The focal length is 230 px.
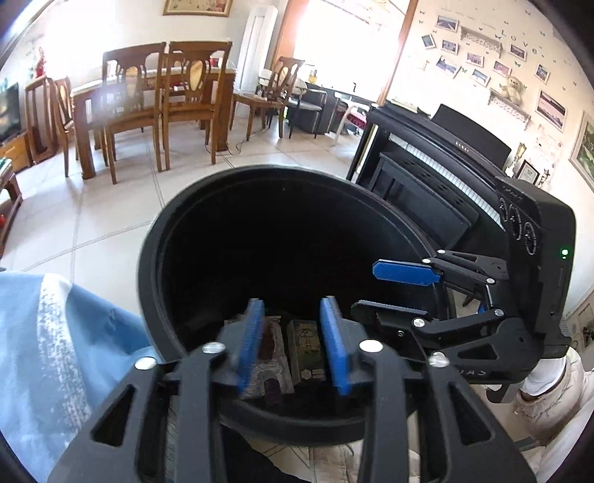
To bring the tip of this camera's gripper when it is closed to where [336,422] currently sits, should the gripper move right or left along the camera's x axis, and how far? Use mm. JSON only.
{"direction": "right", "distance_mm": 24}

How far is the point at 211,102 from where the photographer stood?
162.4 cm

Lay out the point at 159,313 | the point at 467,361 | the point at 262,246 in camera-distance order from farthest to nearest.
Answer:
1. the point at 262,246
2. the point at 159,313
3. the point at 467,361

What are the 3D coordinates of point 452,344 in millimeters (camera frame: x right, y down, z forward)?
(101, 61, 109)

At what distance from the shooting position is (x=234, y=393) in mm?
65

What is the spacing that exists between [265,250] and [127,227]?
119.9 cm

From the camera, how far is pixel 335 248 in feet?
1.078

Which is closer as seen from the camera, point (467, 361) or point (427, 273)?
point (467, 361)

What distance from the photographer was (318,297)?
379mm

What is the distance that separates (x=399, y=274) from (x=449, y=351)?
9.6 cm

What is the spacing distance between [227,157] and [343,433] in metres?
2.137

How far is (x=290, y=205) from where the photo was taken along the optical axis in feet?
0.983

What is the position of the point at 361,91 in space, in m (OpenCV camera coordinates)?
(1.255, -2.844, 3.314)

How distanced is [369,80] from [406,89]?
2272 mm

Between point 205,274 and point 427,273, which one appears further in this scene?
point 205,274

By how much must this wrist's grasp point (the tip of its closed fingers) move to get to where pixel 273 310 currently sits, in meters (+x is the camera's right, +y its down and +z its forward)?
(-0.035, 0.082, 0.290)

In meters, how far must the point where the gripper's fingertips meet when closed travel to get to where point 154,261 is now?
0.103

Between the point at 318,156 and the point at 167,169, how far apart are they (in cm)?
158.2

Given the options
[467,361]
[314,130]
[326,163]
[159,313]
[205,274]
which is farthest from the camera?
[314,130]

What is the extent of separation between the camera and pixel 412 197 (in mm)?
1407

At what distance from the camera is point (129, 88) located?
94.4 cm

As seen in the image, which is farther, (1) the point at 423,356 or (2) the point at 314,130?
(2) the point at 314,130

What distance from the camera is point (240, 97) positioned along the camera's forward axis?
208.1cm

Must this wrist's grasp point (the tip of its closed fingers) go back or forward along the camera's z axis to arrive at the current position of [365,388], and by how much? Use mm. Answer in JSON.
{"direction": "back", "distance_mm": 66}

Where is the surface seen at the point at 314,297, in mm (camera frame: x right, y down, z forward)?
(39, 84, 383)

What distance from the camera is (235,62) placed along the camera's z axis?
2511 mm

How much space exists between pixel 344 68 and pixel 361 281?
466.7cm
